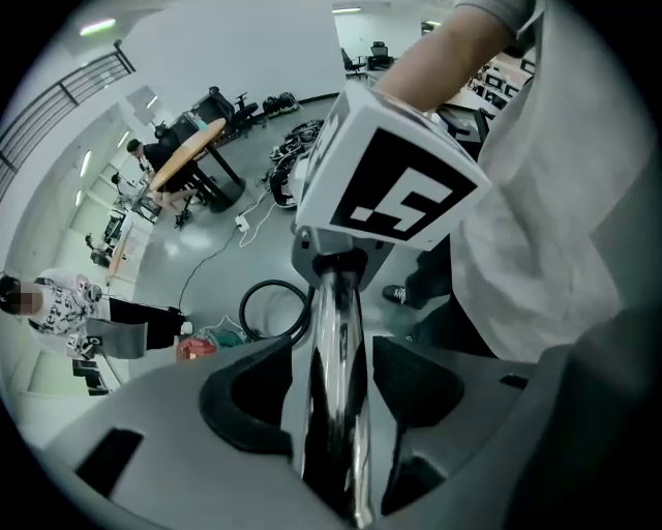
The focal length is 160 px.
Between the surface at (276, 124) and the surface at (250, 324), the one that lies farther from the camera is the surface at (276, 124).
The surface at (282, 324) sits 102.2 cm from the camera.
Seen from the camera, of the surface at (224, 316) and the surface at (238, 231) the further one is the surface at (238, 231).
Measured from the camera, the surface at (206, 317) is 117.0 cm away.
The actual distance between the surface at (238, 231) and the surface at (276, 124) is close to 242.4 cm.
